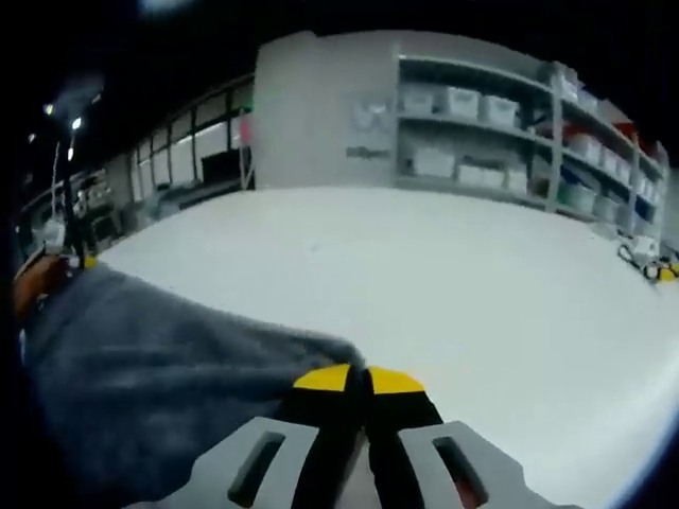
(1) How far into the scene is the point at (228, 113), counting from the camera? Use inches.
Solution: 104.8 inches
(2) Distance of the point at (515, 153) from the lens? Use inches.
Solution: 69.1 inches
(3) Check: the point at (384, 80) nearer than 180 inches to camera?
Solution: yes
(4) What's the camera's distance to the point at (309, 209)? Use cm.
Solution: 50.0 centimeters
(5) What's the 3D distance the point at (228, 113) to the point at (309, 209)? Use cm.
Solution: 375.2 centimeters
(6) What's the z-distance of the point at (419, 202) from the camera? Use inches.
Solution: 22.6 inches
